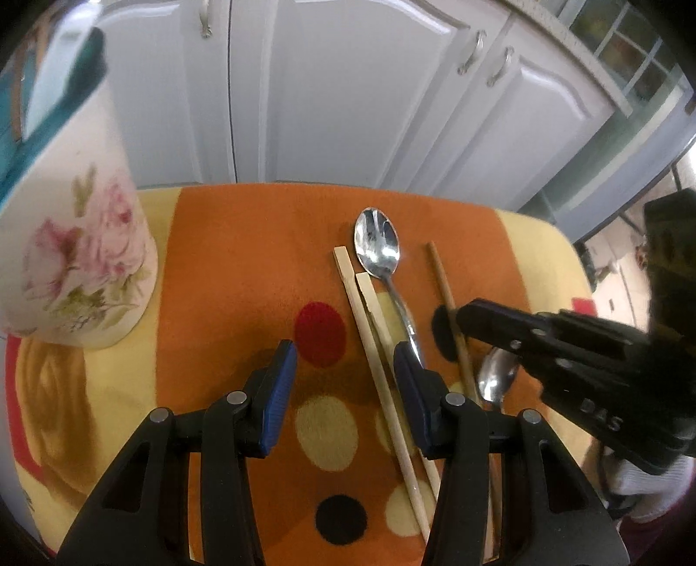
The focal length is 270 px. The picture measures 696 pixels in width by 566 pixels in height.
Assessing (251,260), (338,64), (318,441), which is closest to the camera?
(318,441)

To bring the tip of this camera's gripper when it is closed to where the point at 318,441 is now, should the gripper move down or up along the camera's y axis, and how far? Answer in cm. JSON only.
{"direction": "down", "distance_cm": 4.2}

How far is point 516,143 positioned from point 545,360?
0.663 meters

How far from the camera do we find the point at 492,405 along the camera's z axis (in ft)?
0.458

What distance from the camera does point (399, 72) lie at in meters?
0.359

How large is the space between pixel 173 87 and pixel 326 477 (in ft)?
1.934

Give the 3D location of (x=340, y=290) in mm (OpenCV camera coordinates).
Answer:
(-2, 3, 151)

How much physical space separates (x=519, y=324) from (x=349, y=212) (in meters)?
0.123

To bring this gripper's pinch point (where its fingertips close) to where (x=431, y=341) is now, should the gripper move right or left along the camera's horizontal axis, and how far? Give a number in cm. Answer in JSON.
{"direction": "right", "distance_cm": 5.2}

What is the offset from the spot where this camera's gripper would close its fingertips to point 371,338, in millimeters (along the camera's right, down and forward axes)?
(14, -7, 10)

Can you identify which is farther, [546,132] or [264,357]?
[546,132]

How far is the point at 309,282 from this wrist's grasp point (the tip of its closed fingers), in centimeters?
4.5

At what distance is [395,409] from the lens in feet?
0.427

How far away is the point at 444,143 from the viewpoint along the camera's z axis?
523 mm

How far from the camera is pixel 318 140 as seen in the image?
0.510m

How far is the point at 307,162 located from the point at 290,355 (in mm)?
559

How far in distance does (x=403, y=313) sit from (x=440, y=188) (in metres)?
0.639

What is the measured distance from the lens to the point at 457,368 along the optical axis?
0.485ft

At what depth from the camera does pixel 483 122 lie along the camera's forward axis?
45.4cm

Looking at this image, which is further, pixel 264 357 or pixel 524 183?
pixel 524 183

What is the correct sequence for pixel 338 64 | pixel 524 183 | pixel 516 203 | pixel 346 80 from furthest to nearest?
pixel 516 203 → pixel 524 183 → pixel 346 80 → pixel 338 64

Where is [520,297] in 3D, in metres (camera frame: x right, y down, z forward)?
(0.141, 0.009, 0.182)

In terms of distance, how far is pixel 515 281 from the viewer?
0.186 metres

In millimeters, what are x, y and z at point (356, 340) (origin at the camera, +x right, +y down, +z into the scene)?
(7, 29, 142)

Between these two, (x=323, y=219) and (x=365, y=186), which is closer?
(x=323, y=219)

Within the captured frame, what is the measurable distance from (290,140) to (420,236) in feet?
1.490

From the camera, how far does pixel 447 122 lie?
0.466 m
